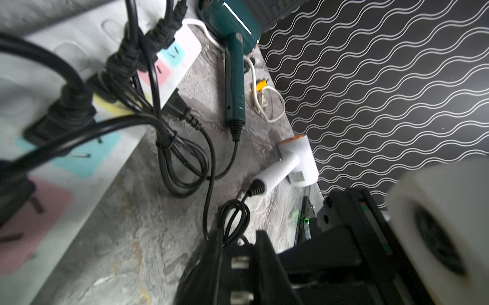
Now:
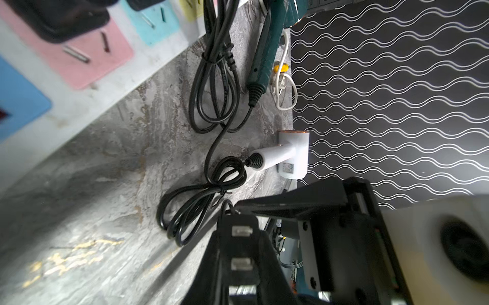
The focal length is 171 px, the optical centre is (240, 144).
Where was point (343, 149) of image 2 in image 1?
[352, 134]
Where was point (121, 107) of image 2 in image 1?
[103, 207]
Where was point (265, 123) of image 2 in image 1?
[259, 143]
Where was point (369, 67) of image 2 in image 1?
[345, 50]
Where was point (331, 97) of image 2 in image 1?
[319, 90]
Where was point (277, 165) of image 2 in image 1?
[287, 177]
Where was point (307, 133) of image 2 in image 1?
[305, 136]
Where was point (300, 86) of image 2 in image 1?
[286, 91]
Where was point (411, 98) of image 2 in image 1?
[398, 62]
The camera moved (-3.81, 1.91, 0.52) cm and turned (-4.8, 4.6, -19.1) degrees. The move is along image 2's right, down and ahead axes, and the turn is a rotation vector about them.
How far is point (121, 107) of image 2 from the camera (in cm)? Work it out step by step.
In image 1: (103, 207)
Lens distortion: small
Without the rotation = (103, 207) rotated by (4.8, -4.6, 19.1) degrees = (70, 143)
Shift in x = 70 - 121 = -51 px
Pixels from centre = 70 - 240 = -170 px
Depth = (focal length * move right - pixels from centre * move ahead) / shift = (171 * (-3.81) - (-170) * 0.52) / (-51) = (-651.51 - (-88.4)) / (-51) = -563.11 / (-51) = 11.0 cm
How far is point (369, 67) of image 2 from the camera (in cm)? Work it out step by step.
In image 1: (345, 50)
Lens distortion: small, but non-square pixels can throw off triangulation
Depth by eye ≈ 51.8 cm
